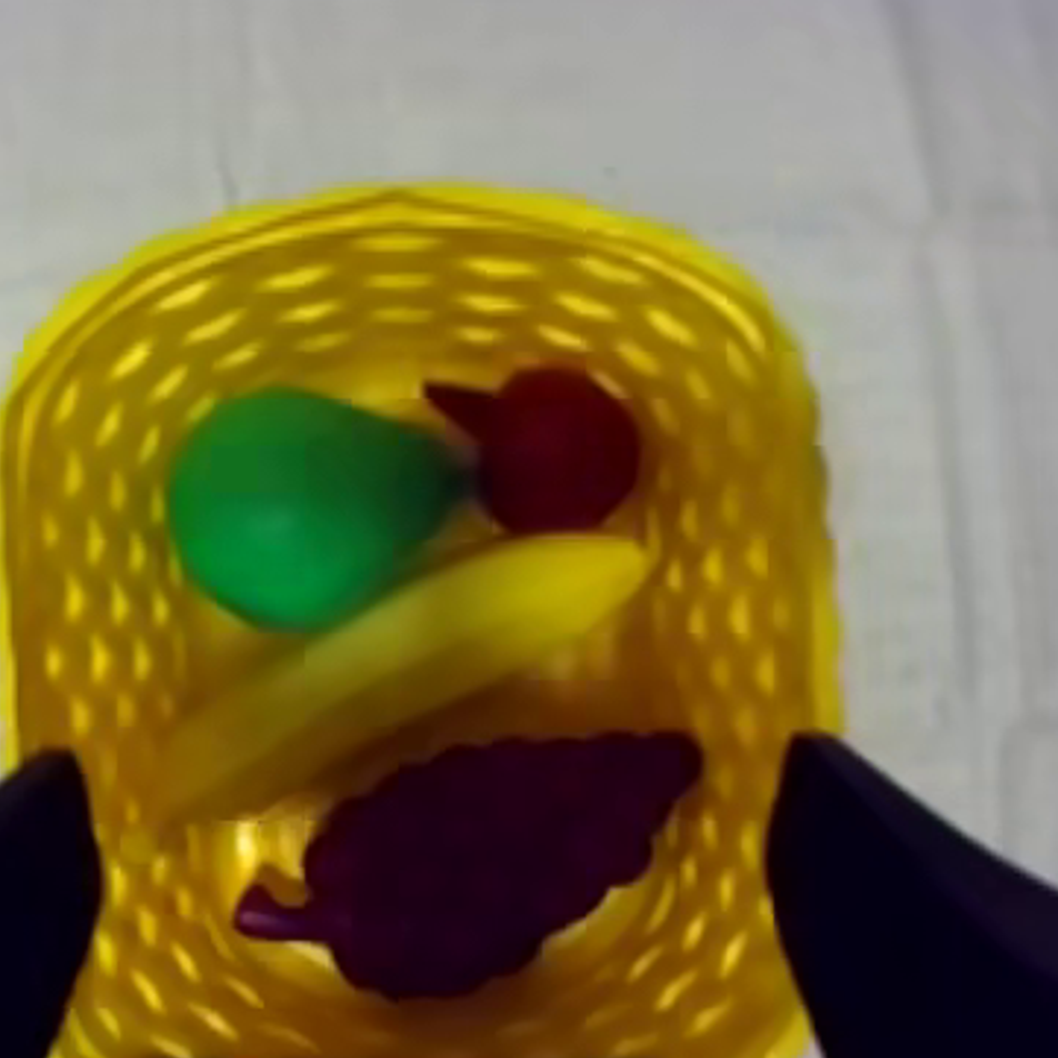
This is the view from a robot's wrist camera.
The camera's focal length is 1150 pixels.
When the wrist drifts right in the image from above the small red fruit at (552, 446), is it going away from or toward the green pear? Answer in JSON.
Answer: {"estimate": "away from"}
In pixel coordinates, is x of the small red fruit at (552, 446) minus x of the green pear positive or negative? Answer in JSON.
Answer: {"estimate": "positive"}
